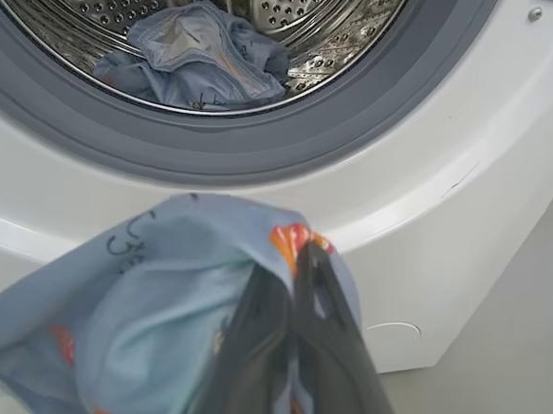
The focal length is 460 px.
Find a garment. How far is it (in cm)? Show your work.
Pixel: (211, 65)
Opposite edges: (132, 43), (287, 71)
Apparent size = √((287 − 132)² + (71 − 43)²) = 158 px
Physical size ≈ 13.1 cm
Depth = focal length × physical size / apparent size = 460 × 13.1 / 158 = 38.1 cm
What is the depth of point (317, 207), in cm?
34.9
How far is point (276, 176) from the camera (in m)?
0.320
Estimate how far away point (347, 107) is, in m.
0.311
